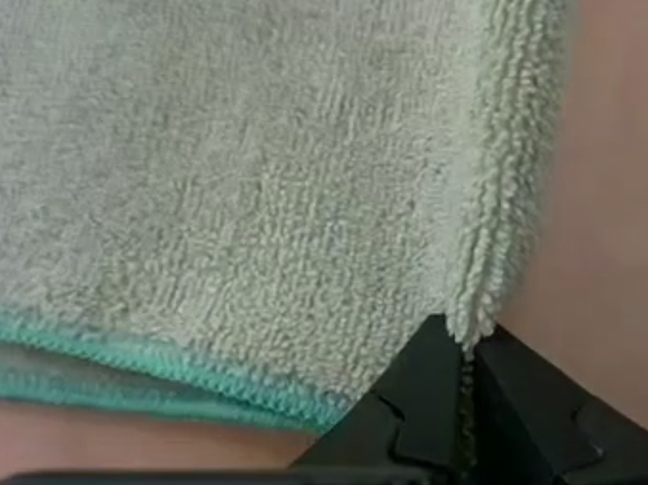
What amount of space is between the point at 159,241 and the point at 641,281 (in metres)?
0.101

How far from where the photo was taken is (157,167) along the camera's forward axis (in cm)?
13.7

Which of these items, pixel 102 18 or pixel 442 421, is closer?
pixel 442 421

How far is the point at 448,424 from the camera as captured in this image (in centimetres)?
6.6

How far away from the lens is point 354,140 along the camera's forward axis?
0.129m

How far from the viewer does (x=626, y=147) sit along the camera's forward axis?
0.126m

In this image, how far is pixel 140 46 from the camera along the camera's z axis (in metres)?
0.141

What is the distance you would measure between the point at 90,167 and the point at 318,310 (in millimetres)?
58

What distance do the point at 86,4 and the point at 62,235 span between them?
52mm

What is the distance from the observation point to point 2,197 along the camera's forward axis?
141mm

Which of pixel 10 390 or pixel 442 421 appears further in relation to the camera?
pixel 10 390

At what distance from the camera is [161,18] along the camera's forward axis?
14.1 cm

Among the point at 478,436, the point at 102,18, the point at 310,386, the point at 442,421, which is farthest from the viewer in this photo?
the point at 102,18

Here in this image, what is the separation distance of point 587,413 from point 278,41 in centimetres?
10.1

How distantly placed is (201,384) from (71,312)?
0.031m

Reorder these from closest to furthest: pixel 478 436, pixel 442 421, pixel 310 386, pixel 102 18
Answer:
pixel 442 421 < pixel 478 436 < pixel 310 386 < pixel 102 18

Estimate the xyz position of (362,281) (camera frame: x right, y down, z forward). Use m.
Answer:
(0.008, 0.008, 0.124)

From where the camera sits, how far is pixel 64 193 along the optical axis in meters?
0.139

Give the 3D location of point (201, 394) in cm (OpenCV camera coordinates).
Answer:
(-2.4, 3.1, 12.9)

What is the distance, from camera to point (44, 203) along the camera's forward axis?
139 millimetres

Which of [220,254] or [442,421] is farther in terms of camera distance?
[220,254]

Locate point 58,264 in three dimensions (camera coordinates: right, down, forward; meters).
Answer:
(-0.054, 0.005, 0.136)
